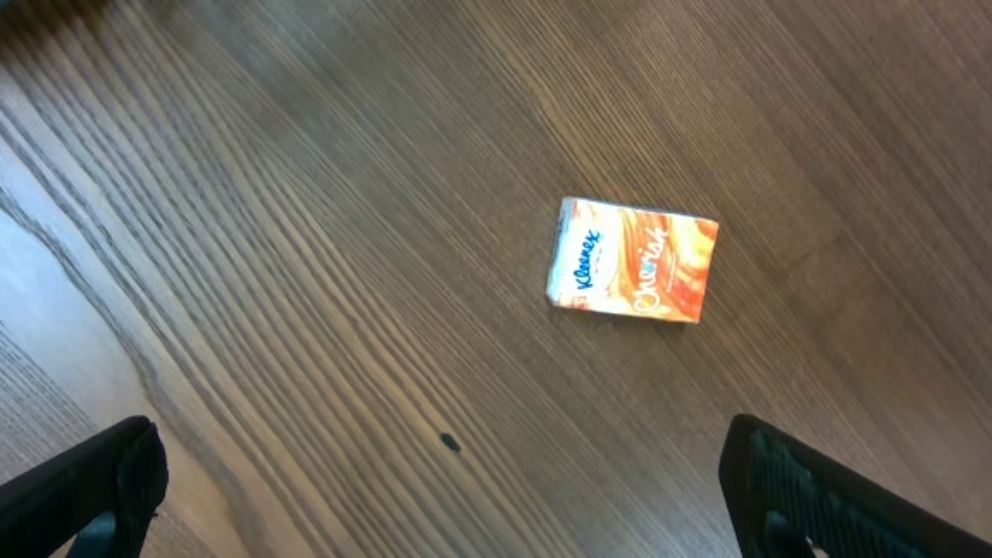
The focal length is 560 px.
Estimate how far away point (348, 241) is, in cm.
28.2
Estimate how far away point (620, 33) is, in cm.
29.0
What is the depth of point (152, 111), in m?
0.270
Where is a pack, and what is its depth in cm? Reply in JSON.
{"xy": [634, 260], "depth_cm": 26.6}
